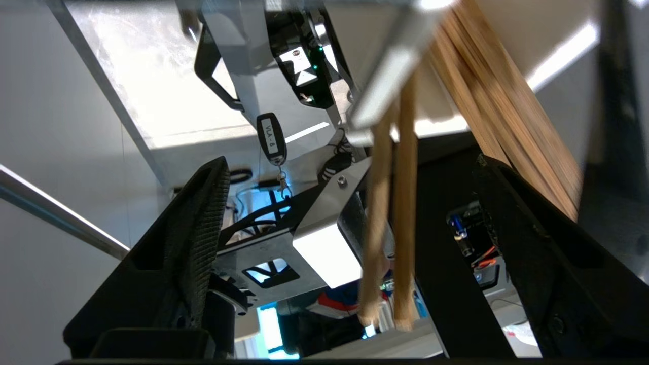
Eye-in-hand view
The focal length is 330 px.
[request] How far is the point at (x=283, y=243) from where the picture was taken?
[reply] Estimated at 13.7 inches.
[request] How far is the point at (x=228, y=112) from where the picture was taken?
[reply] Estimated at 40.8 inches.
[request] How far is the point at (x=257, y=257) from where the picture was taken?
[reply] Estimated at 14.3 inches.
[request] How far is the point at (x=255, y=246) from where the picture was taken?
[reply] Estimated at 13.7 inches.
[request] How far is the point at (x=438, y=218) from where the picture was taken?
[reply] Estimated at 11.4 inches.
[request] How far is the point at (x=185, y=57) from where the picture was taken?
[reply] Estimated at 32.2 inches.
